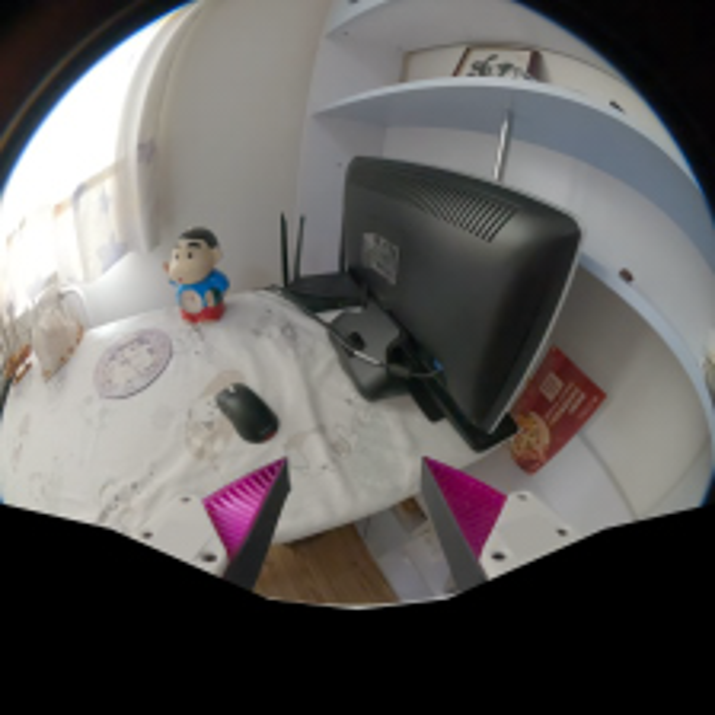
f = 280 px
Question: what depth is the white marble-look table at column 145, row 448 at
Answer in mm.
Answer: Estimated at 333 mm.

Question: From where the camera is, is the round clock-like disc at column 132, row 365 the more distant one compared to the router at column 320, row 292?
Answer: No.

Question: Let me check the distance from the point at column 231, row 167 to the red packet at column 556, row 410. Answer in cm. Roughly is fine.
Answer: It's about 110 cm.

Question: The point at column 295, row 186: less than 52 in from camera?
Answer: Yes.

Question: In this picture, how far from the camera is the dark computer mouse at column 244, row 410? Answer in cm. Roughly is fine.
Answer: It's about 40 cm away.

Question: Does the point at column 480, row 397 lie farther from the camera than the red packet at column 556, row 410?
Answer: No.

